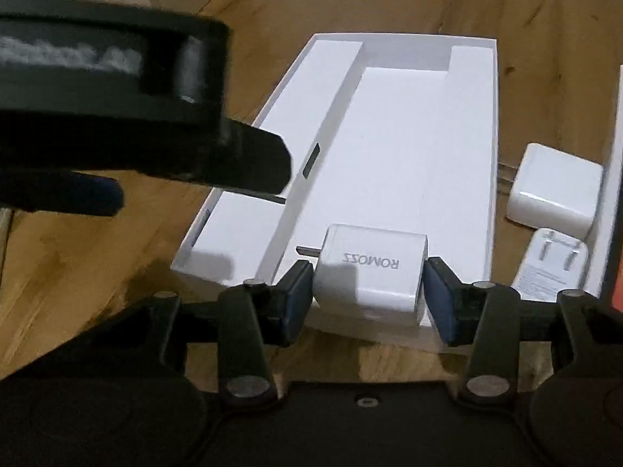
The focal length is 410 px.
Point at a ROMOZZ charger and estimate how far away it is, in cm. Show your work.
Position in the image: (368, 274)
Endpoints: (365, 319), (377, 229)
Span in the image = √((377 − 365)² + (319 − 229)²) = 91 px
True span ≈ 3.3 cm
Distance = focal length × true span ÷ span in the image = 410 × 3.3 ÷ 91 = 14.9 cm
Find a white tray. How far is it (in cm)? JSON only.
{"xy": [478, 102], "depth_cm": 27.9}
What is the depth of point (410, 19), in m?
0.441
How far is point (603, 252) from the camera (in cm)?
17.8
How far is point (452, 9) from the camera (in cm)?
45.3
